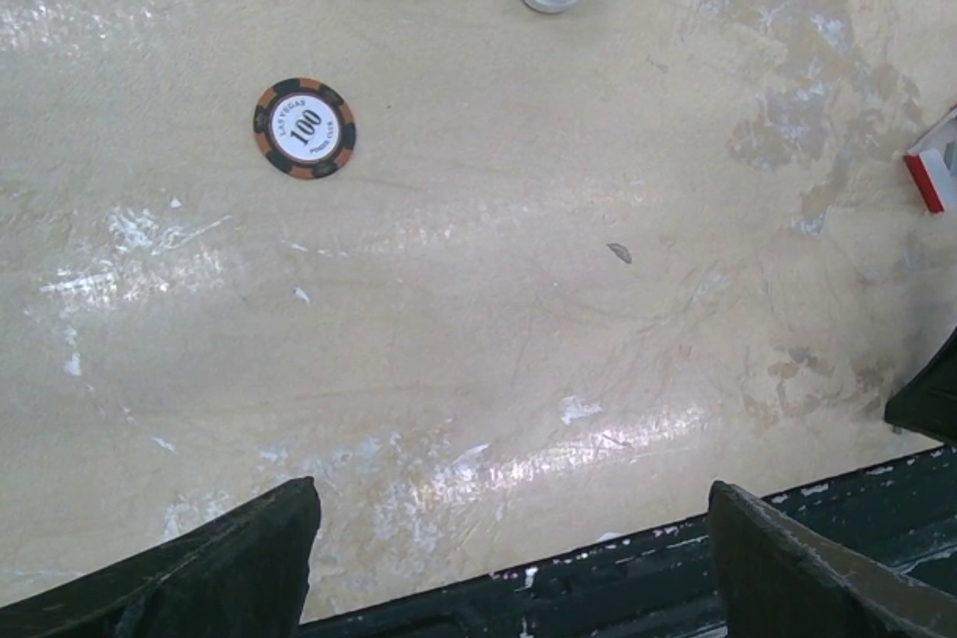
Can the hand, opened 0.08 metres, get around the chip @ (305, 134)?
Yes.

